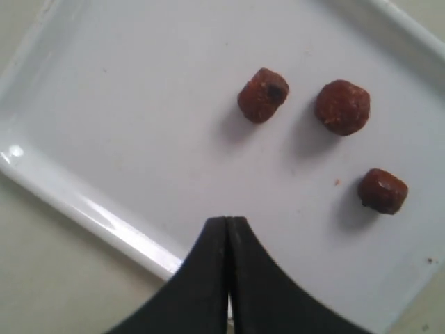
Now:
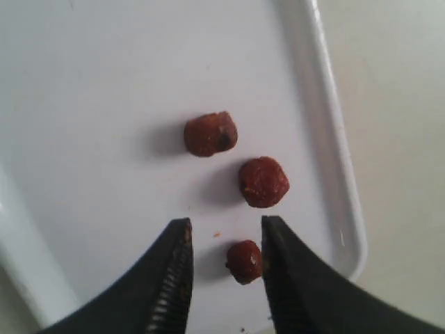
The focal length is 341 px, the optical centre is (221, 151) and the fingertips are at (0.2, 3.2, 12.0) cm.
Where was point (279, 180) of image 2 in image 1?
[351, 94]
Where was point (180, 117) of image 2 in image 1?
[231, 97]
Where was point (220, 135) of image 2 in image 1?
[267, 90]
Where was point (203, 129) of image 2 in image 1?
[249, 95]
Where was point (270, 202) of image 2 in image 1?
[358, 119]
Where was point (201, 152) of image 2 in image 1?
[262, 116]
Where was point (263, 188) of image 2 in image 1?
[342, 111]
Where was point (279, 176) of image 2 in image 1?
[349, 90]
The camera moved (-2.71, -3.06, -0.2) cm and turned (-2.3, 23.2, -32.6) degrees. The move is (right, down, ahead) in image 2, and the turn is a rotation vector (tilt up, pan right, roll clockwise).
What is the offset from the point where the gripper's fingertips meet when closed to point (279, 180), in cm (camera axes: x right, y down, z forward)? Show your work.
In image 1: (351, 94)
Lens distortion: small
With the camera's turn undone = (351, 94) rotated by (2.3, -23.2, 32.6) degrees = (227, 122)
Shift in y = 122 - 180 = -58 px
Pixels from centre = 122 - 151 = -29 px
Depth = (focal length · move down - pixels from centre · move ahead) / shift = (341 · (-3.06) - (-29) · (-0.2)) / (-58) = (-1043.46 - 5.8) / (-58) = -1049.26 / (-58) = 18.1 cm
Right of the camera = (x - centre x) · depth / focal length = (279 - 221) · 18.1 / 341 = 3.1 cm
Down from the camera = (y - centre y) · depth / focal length = (180 - 151) · 18.1 / 341 = 1.5 cm
From the fingertips = (right, down, depth) - fingertips = (3.1, 1.5, 18.1) - (0.2, 3.2, 12.0) = (2.9, -1.7, 6.1) cm
Between the fingers? no
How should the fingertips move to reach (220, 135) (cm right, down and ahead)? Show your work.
In image 1: (267, 90)
Lens distortion: small
With the camera's turn undone = (267, 90) rotated by (2.3, -23.2, 32.6) degrees = (164, 72)
Shift in y = 72 - 135 = -63 px
Pixels from centre = 72 - 151 = -79 px
Depth = (focal length · move down - pixels from centre · move ahead) / shift = (341 · (-3.06) - (-79) · (-0.2)) / (-63) = (-1043.46 - 15.8) / (-63) = -1059.26 / (-63) = 16.8 cm
Right of the camera = (x - centre x) · depth / focal length = (220 - 221) · 16.8 / 341 = 0.0 cm
Down from the camera = (y - centre y) · depth / focal length = (135 - 151) · 16.8 / 341 = -0.8 cm
From the fingertips = (right, down, depth) - fingertips = (0.0, -0.8, 16.8) - (0.2, 3.2, 12.0) = (-0.2, -4.0, 4.8) cm
Between the fingers? no
